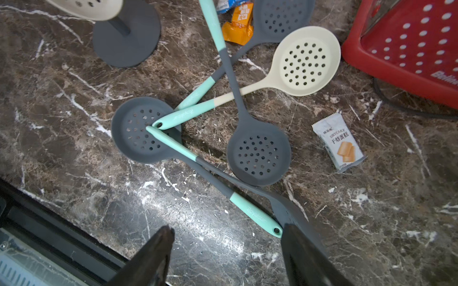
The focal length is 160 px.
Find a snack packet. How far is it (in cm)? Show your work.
Position in the image: (339, 142)
Opposite edges: (326, 149), (352, 134)
Apparent span = sqrt((352 - 326)**2 + (149 - 134)**2) = 30 px
Actual span ~ 4.7 cm
Depth = focal length * actual span / apparent span = 160 * 4.7 / 30 = 25.1 cm
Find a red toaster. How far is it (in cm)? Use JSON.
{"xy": [409, 47], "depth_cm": 21.7}
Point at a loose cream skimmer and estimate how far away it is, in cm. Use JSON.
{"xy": [307, 60], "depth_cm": 27.6}
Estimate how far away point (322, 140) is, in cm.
27.0
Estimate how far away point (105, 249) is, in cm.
27.9
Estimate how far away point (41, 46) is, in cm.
33.0
